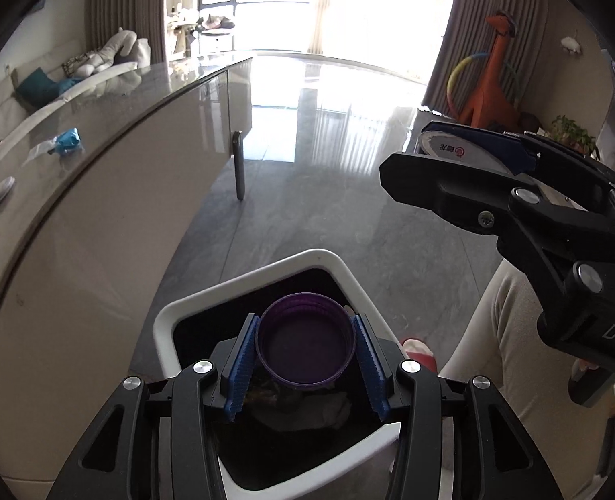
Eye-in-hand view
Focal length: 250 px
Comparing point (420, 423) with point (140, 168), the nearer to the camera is point (420, 423).
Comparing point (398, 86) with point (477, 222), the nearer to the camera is point (477, 222).
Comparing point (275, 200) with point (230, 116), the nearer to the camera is point (230, 116).
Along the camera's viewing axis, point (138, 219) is 26.3 cm out.
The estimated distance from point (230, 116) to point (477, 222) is 57.8 cm.
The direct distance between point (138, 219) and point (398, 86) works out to 312.0 cm.
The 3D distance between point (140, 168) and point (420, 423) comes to 34.1 cm.
